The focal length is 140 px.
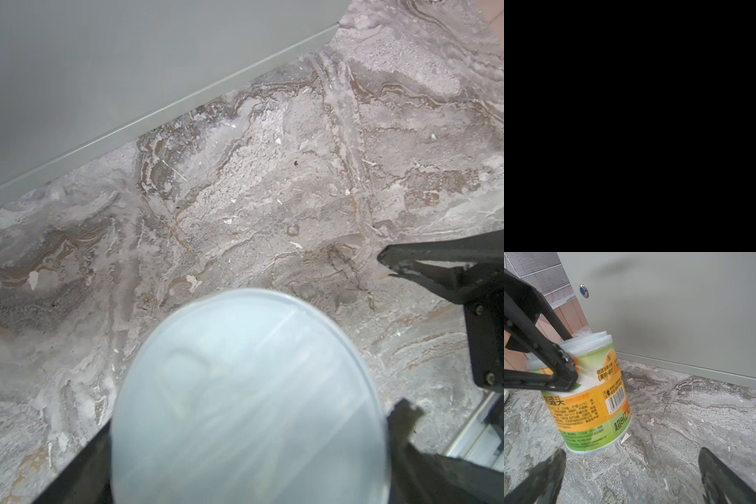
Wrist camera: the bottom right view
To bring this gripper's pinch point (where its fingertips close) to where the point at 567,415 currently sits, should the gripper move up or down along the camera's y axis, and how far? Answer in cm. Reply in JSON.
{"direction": "up", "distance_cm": 2.1}

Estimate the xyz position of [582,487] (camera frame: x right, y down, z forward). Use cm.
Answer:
(-6.6, 14.3, 19.8)

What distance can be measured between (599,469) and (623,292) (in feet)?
0.932

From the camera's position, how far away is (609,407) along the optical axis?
0.122 m

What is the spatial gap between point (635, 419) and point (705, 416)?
0.113 meters

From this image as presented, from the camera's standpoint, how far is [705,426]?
0.209 meters

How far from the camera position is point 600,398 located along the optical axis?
0.379 feet

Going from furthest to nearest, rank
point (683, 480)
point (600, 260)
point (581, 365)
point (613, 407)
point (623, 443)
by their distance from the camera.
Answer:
1. point (600, 260)
2. point (623, 443)
3. point (683, 480)
4. point (613, 407)
5. point (581, 365)

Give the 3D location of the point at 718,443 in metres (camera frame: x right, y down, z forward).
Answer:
(0.119, 0.083, 0.189)

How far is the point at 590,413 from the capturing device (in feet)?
0.377

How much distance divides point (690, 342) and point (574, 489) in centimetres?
27.8

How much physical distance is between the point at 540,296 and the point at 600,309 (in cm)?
20.1

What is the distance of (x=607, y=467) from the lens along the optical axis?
208 mm

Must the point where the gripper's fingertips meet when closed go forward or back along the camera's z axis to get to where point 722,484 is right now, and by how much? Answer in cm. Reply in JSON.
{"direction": "back", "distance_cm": 2.3}

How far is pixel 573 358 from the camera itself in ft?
0.332

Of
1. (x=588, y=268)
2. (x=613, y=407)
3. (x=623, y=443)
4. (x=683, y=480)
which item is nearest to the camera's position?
(x=613, y=407)

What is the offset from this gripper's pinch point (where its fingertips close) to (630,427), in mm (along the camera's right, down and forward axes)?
(1, 31, 147)

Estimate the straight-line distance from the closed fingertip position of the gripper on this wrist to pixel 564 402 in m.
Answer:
0.061

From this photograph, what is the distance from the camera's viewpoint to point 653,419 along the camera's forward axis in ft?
0.793

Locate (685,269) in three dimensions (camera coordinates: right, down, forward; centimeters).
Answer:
(7.4, -13.5, 18.4)

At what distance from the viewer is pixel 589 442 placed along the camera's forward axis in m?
0.124

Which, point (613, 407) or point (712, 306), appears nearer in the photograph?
point (613, 407)

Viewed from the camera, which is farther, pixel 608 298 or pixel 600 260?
pixel 608 298

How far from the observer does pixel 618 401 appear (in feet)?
0.427

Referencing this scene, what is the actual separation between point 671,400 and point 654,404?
33 millimetres

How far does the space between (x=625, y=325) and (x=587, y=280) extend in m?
0.118

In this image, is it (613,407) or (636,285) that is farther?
(636,285)
